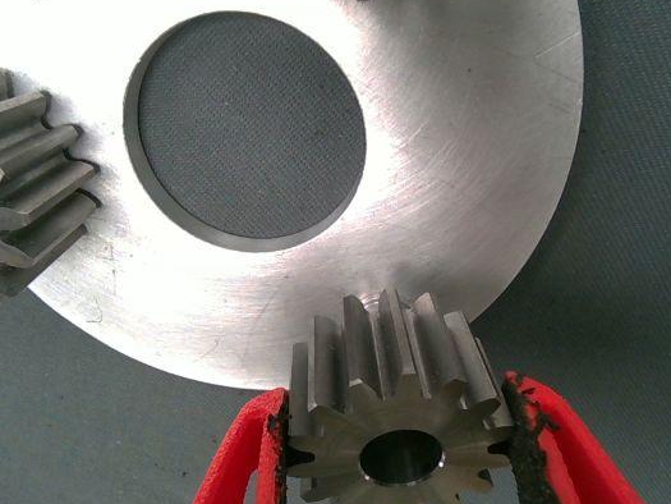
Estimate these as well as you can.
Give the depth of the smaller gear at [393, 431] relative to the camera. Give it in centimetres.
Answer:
Roughly 9.2 centimetres.
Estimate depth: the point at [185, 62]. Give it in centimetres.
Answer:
The point at [185, 62] sits about 10.2 centimetres away.
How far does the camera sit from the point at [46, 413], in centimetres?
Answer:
Estimated at 15.3 centimetres.
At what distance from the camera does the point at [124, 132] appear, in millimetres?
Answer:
The depth is 104 millimetres.
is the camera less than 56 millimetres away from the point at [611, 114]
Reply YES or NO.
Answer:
NO
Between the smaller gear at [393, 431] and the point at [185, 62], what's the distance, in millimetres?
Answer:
About 84 millimetres.
